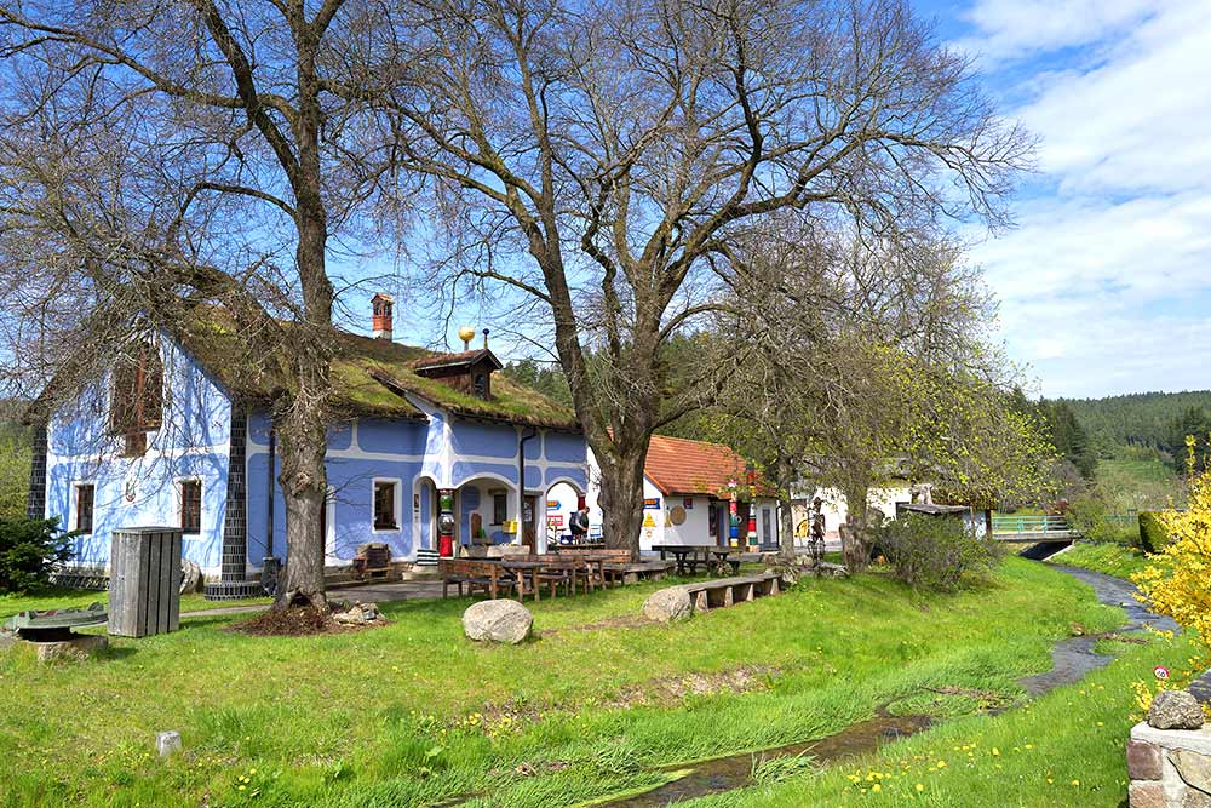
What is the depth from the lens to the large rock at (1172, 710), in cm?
491.8
